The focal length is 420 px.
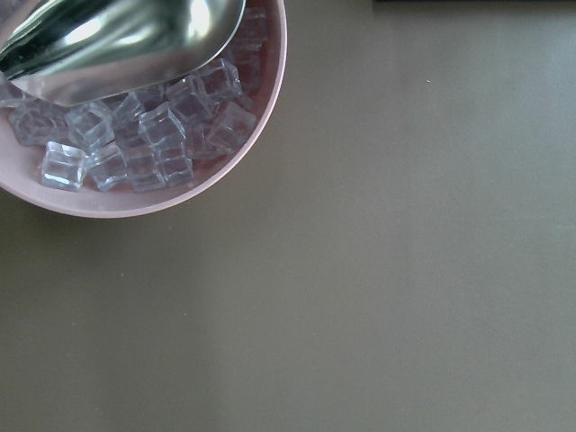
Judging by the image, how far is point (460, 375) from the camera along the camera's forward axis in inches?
13.55

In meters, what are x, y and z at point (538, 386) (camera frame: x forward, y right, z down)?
(0.348, 0.210, 0.145)

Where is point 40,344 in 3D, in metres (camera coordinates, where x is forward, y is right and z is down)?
(0.324, -0.194, 0.101)

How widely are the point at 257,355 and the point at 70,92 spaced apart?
230mm

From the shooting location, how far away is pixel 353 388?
0.339 metres

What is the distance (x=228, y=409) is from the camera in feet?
1.097

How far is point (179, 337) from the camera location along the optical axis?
0.330m

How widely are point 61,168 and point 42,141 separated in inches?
0.98

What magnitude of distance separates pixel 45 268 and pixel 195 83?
0.625 ft

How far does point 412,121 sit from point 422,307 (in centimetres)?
15.1

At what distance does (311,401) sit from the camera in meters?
0.338

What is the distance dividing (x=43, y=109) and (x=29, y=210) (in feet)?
0.317

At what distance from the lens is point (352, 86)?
0.331m

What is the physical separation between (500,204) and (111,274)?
1.043 ft

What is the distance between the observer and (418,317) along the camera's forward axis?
1.117 feet

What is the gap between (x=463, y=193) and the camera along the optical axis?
0.339m

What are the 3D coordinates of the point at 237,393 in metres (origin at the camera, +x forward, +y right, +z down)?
(0.334, -0.042, 0.144)

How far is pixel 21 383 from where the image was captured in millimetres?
324
